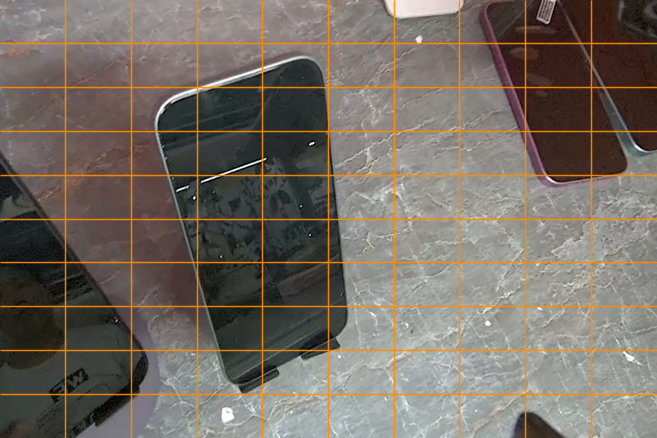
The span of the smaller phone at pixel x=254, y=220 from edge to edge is 3 inches.
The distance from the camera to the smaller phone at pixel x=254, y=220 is 8 inches.
